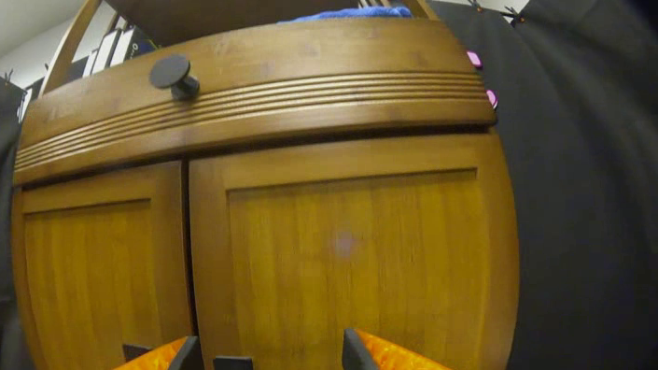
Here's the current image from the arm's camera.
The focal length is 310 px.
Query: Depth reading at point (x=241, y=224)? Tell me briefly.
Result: 23.2 cm.
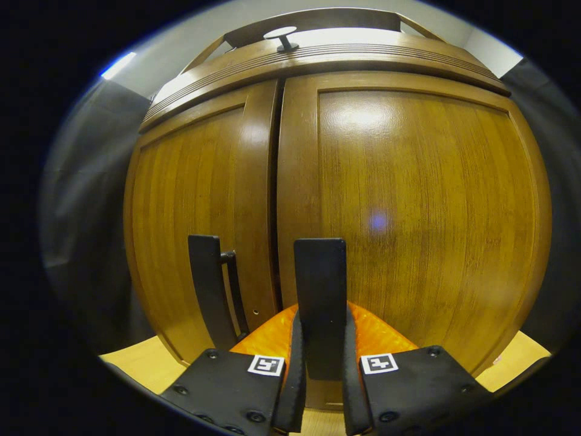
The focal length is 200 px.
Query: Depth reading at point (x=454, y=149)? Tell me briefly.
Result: 10.3 cm.
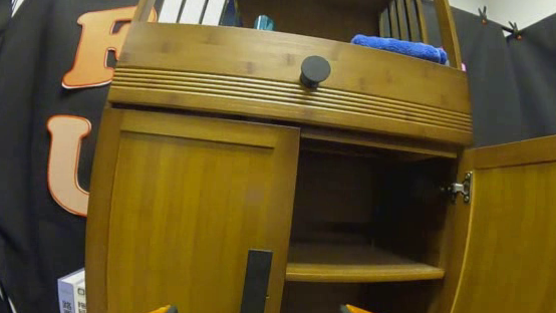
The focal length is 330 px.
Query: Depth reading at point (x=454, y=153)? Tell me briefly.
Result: 45.6 cm.
